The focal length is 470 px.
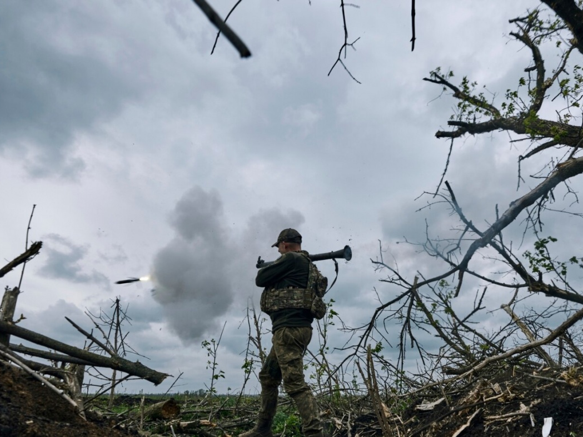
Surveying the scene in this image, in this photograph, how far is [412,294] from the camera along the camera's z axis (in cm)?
673

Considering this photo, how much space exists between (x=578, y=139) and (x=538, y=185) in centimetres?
108

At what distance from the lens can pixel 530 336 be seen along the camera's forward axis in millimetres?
5934

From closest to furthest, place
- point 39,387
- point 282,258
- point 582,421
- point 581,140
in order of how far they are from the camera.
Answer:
point 39,387 → point 582,421 → point 282,258 → point 581,140

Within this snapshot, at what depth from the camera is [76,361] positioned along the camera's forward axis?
3.75m

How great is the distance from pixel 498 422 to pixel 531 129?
15.7 ft

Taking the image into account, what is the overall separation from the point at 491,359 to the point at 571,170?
13.7ft

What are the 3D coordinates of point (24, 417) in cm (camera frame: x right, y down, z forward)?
(-153, 114, 263)

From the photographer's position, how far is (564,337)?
551 centimetres

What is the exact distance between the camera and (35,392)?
3050 mm

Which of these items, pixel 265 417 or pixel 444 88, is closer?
pixel 265 417

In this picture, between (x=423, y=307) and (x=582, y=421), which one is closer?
(x=582, y=421)

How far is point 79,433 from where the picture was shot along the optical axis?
112 inches

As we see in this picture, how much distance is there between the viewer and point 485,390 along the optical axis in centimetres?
475

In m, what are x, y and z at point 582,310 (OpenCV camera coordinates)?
(2.79, 0.89, 4.58)

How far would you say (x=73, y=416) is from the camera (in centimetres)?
313

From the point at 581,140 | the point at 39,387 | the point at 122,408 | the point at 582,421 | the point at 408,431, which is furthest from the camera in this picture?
the point at 122,408

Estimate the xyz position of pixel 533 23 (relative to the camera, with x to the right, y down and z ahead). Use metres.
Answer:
(4.06, -3.29, 7.99)

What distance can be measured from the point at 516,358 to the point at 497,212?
7.34 feet

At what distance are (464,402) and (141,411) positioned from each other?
334 centimetres

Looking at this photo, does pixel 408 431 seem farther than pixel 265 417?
No

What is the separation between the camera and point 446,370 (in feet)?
18.7

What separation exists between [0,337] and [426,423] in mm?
4076
